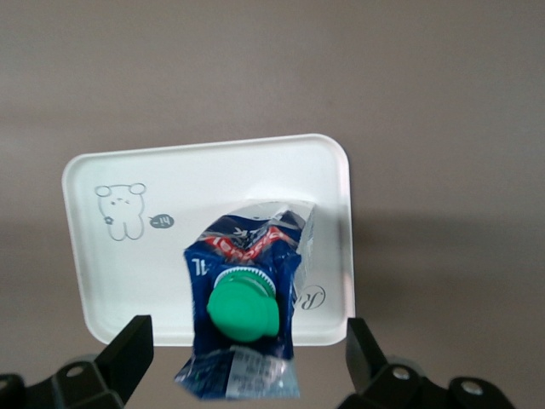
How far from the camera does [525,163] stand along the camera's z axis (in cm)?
31.1

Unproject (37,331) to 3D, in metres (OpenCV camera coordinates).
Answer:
(-0.298, 0.158, 0.409)

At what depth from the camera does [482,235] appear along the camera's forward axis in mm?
325

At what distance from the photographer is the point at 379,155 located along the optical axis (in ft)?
1.07

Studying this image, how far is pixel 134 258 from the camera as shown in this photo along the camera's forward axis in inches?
14.88

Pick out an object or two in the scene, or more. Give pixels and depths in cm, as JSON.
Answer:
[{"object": "carton", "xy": [247, 256], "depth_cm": 16.1}]

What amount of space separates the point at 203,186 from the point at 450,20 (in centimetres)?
28.7

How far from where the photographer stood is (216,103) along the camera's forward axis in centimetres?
34.1

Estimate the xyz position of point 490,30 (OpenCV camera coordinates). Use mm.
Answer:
(198, -161, 300)

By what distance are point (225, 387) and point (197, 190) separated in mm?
239

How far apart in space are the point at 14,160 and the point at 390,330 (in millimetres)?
466

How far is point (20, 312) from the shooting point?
0.41m

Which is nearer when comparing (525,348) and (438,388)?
(438,388)

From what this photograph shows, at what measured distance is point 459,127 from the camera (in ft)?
1.03

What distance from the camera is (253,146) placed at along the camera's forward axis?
13.43 inches

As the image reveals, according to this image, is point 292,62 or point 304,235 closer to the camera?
point 304,235

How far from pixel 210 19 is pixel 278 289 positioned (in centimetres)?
29.5

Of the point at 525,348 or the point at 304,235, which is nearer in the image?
the point at 304,235
